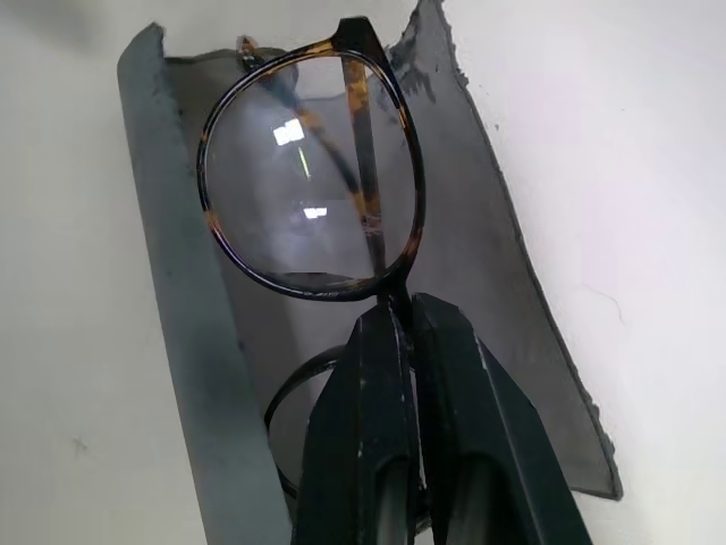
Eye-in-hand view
In this picture, how far from the camera is pixel (531, 433)?
6.3 centimetres.

distance camera pixel (575, 294)
18.1 centimetres.

Measure the straight-line distance from pixel (58, 454) to pixel (109, 467).
1.3 centimetres.

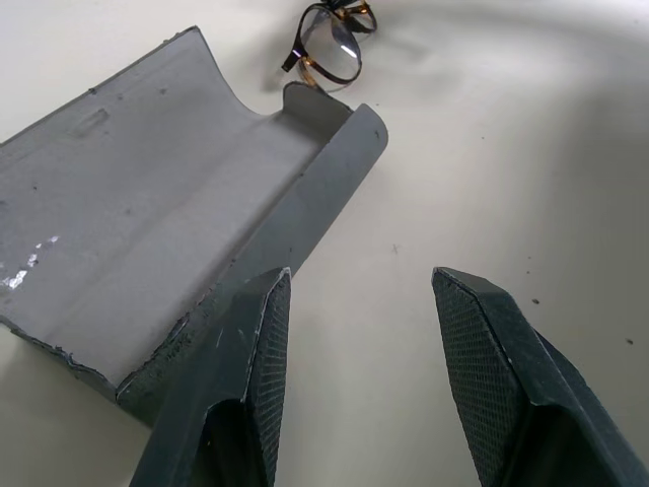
In this picture, how far from the camera is the case wall at pixel (304, 203)?
14.9 centimetres.

distance camera pixel (257, 379)
6.4 centimetres.

Measure the straight-line distance from pixel (257, 379) to pixel (187, 227).
11.9 centimetres.

